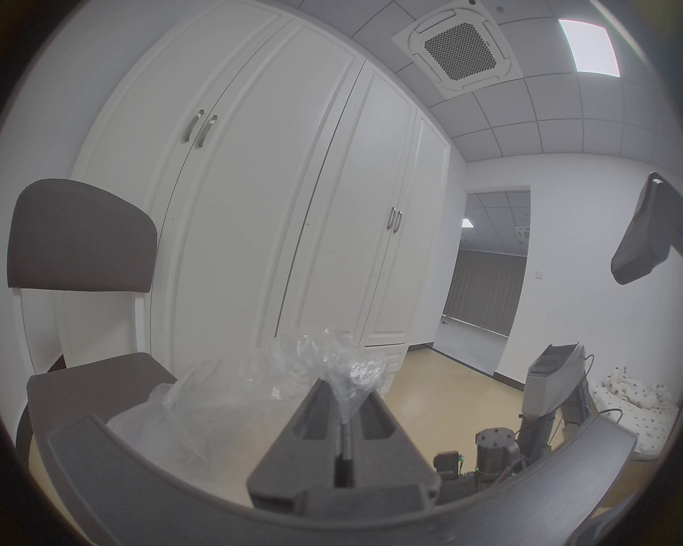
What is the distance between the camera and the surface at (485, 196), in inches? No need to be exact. ~105 inches
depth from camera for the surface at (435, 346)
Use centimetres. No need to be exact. ~259 centimetres
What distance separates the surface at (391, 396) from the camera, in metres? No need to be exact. ~1.13 metres
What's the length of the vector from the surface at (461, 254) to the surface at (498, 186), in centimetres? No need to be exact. ~481 centimetres
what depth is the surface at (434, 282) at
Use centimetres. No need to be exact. ~212 centimetres
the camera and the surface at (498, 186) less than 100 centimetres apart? no
